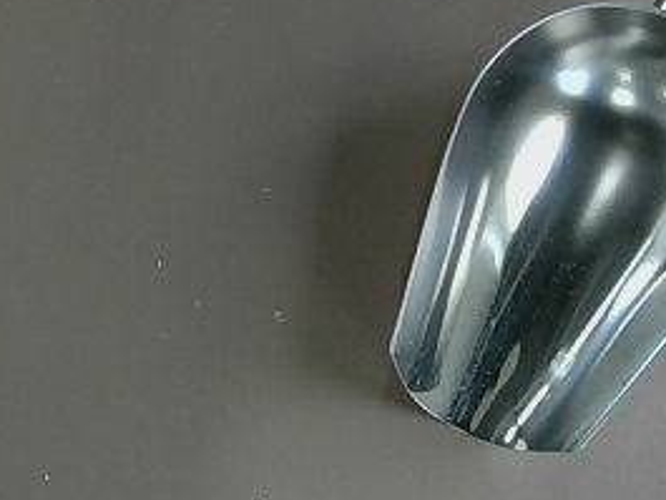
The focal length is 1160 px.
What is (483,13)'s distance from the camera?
1.315 feet

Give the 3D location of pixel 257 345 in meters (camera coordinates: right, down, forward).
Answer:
(-0.025, 0.032, 0.393)

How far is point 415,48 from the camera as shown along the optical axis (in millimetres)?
400

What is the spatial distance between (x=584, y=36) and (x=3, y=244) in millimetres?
204

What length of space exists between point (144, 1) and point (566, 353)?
0.611 feet

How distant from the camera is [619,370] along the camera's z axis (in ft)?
1.209

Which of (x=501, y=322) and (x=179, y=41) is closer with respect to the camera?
(x=501, y=322)

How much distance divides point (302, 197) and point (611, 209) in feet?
0.339

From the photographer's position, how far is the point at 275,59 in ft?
1.314

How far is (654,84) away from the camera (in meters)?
0.366

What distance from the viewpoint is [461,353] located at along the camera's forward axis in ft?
1.236

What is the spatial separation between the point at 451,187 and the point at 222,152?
0.083 m

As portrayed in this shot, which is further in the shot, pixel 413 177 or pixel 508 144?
pixel 413 177

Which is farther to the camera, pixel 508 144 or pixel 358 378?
pixel 358 378

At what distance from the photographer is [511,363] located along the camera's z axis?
374mm

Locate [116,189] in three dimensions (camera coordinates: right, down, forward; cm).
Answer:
(-7.3, -2.1, 39.7)

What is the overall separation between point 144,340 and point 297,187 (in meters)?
0.073

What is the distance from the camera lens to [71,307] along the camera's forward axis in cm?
39.4

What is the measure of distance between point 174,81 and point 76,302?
0.082 metres

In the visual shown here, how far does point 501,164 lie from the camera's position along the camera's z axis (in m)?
0.367

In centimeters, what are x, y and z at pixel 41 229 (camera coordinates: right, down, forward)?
(-9.8, -0.7, 39.7)
